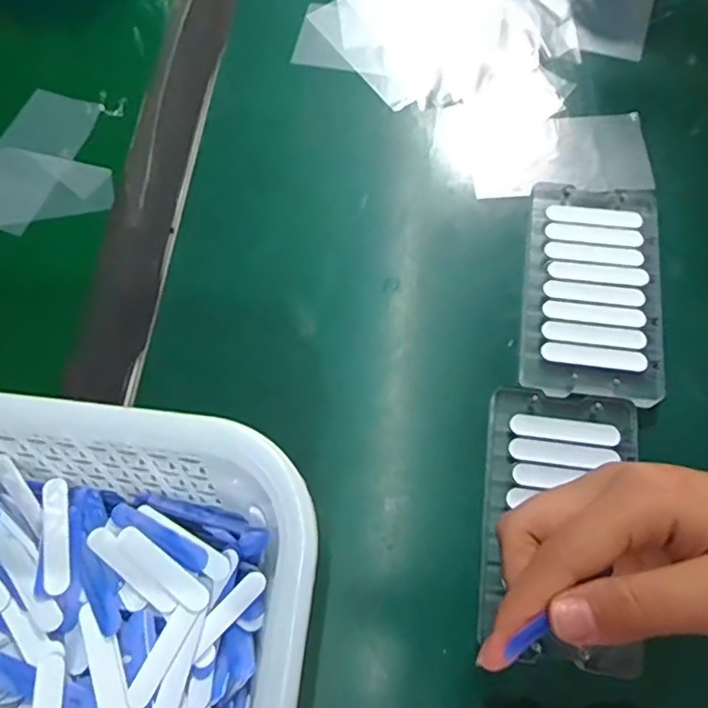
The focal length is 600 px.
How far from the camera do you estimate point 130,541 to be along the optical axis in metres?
0.260

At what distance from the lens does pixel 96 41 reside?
49.5cm

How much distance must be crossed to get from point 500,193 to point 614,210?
6.4 centimetres

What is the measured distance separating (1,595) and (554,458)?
0.252 meters

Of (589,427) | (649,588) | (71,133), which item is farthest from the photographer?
(71,133)

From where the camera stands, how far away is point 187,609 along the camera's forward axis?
0.806 ft

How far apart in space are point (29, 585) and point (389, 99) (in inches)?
13.12

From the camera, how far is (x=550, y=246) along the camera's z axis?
0.330 metres

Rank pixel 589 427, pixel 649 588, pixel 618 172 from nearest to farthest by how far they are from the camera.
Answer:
pixel 649 588, pixel 589 427, pixel 618 172

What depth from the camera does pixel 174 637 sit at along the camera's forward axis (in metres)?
0.241

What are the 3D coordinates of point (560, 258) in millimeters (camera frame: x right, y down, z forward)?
(112, -52, 327)

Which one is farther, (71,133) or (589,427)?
(71,133)

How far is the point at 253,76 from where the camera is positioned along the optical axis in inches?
15.63

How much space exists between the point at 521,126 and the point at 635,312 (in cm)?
13.8

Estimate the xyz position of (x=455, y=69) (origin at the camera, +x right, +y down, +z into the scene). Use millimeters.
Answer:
(65, -184, 388)

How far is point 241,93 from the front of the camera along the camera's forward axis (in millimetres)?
394

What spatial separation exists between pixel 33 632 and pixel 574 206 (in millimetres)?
333

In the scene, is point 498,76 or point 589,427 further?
point 498,76

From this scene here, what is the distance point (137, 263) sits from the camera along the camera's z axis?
35.3cm

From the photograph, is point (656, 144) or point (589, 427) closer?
point (589, 427)

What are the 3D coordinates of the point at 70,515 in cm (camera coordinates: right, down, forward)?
(-12.7, 7.2, 26.9)

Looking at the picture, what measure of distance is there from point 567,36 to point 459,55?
72 millimetres

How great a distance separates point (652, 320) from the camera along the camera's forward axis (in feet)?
1.020
